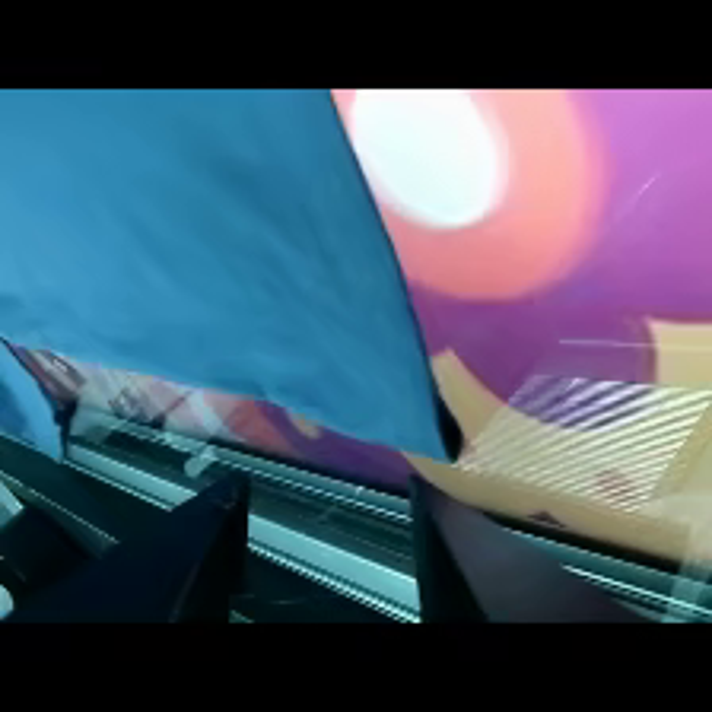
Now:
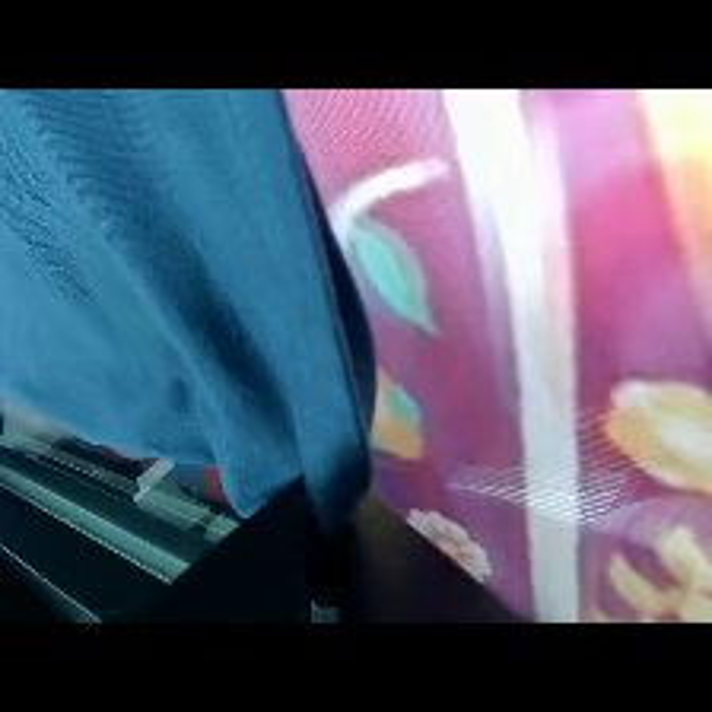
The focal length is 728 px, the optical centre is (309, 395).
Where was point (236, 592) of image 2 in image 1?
on the gripper
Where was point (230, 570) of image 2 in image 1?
on the gripper
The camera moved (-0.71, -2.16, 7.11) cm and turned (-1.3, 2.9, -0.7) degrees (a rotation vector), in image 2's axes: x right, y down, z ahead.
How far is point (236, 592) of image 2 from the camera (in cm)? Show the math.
Same point in image 1: it moves with the camera, so can't triangulate
Depth ≈ 10.6 cm
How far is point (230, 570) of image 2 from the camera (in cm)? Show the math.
Same point in image 1: it moves with the camera, so can't triangulate
Depth ≈ 11.3 cm
